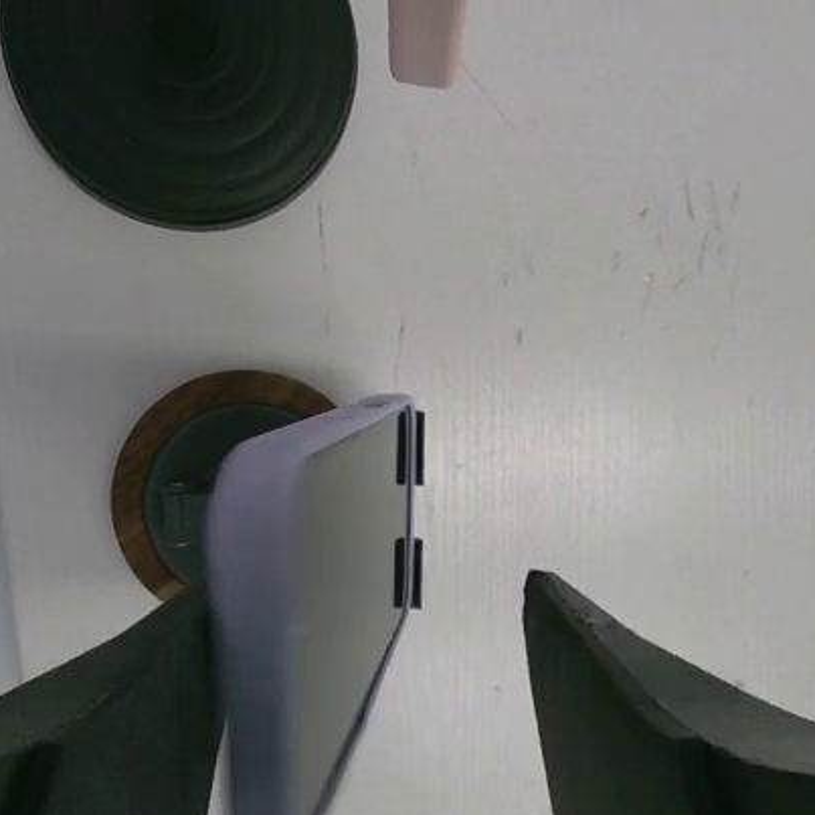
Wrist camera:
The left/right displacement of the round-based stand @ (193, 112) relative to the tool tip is 0.062 metres left.
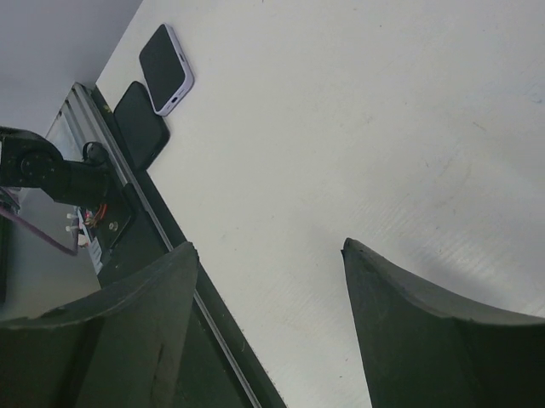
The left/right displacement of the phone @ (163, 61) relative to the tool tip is 0.158 metres left.
